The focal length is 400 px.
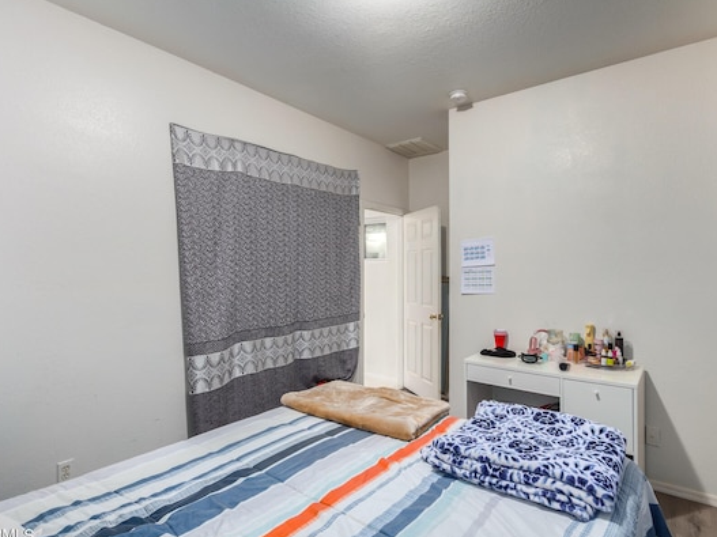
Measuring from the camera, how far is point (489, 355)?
269 centimetres

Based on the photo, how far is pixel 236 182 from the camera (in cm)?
267

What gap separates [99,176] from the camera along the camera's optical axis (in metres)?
2.10

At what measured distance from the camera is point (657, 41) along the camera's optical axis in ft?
7.07

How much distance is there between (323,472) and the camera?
4.51ft

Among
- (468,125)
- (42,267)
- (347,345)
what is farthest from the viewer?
(347,345)

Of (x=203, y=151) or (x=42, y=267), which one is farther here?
(x=203, y=151)

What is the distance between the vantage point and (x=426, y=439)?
162 cm

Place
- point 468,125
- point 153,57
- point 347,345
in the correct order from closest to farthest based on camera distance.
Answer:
1. point 153,57
2. point 468,125
3. point 347,345

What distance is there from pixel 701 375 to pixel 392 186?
9.58ft

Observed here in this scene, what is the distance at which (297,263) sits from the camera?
3.09 m

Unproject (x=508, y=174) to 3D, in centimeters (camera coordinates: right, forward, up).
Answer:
(106, 281, 66)

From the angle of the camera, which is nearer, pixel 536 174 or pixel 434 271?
pixel 536 174

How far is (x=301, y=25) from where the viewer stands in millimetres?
2054

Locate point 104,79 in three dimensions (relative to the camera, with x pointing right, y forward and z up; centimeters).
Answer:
(-130, 212, 97)

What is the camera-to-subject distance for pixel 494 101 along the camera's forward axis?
2.87 meters

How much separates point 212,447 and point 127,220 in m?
1.32

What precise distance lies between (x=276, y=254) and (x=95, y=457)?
1548mm

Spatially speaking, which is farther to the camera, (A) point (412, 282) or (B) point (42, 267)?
(A) point (412, 282)

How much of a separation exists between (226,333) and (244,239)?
62 cm

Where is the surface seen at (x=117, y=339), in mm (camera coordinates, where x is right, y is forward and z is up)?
(-1261, 2160, -372)

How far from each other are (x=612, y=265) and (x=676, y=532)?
55.9 inches

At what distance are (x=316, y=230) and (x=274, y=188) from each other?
50 centimetres
